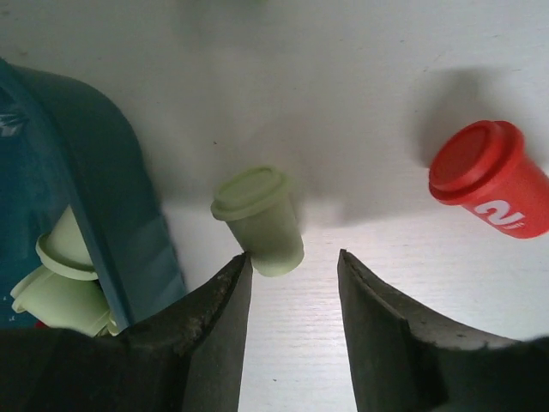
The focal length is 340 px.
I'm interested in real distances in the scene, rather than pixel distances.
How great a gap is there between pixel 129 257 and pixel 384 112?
118 millimetres

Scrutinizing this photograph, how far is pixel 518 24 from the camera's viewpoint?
0.122 m

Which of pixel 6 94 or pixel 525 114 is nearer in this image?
pixel 6 94

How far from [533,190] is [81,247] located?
180 millimetres

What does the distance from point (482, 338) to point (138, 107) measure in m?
0.157

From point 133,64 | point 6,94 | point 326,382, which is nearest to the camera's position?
point 6,94

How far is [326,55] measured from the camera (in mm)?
136

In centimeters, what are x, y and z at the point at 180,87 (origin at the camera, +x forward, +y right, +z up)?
(15.0, -4.2, 5.4)

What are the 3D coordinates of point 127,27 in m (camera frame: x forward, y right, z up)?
(0.146, -0.065, 0.079)

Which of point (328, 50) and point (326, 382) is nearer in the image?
point (328, 50)

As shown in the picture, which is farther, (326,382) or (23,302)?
(326,382)

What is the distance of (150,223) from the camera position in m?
0.155

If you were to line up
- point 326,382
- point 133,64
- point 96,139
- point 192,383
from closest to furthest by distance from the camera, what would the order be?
point 192,383 < point 96,139 < point 133,64 < point 326,382

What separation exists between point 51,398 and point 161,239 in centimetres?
13.2

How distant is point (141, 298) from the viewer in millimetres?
130

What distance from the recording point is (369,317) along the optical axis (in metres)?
0.092

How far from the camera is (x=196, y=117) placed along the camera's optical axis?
153 millimetres

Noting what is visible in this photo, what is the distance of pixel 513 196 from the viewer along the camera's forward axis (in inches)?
4.49

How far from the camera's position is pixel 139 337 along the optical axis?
0.068 meters

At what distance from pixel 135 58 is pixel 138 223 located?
0.074 metres

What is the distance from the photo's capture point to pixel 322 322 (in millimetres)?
176

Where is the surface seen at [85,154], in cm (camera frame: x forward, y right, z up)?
(11.6, -6.6, 1.9)

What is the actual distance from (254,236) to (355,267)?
0.043 meters
